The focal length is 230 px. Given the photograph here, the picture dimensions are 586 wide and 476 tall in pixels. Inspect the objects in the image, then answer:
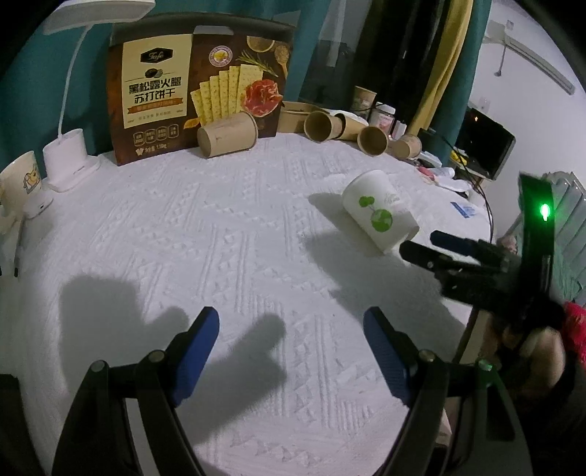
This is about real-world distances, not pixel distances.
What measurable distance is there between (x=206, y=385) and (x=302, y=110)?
63.0 centimetres

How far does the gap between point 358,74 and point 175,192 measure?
1273mm

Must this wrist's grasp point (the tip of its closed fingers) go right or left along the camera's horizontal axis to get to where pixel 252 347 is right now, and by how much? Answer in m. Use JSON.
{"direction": "left", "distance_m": 0.028}

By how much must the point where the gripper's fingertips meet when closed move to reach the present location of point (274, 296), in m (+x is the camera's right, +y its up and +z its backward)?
(-0.013, -0.005, -0.057)

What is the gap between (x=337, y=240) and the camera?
25.1cm

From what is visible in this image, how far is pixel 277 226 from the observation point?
248 millimetres

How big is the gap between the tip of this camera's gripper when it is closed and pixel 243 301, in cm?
6.0

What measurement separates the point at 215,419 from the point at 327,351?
0.10 metres

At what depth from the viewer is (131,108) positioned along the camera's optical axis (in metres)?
0.23

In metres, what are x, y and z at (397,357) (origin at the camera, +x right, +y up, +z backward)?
(0.041, -0.042, -0.072)

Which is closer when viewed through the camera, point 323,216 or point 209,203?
point 209,203

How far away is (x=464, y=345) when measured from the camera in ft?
0.59

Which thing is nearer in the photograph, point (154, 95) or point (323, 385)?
point (323, 385)

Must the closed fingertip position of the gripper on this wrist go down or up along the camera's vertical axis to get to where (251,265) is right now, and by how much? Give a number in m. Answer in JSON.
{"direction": "up", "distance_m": 0.020}

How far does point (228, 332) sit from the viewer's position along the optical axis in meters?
0.16

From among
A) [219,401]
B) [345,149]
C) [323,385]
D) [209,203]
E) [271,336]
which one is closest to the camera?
[219,401]

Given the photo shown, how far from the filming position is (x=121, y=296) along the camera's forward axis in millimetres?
150

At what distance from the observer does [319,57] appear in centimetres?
96.6

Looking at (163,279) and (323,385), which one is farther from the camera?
(163,279)

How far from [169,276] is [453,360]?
29.0 cm

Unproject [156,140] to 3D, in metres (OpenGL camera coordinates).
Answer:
(-0.226, 0.185, -0.298)

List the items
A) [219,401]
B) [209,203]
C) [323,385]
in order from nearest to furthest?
[219,401], [323,385], [209,203]

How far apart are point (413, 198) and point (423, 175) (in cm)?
17.3

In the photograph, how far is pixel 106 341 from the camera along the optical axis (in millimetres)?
121

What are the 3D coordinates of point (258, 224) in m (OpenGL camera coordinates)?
(-0.035, 0.028, -0.244)

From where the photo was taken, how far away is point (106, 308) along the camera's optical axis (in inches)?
5.45

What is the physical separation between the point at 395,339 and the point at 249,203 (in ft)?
0.75
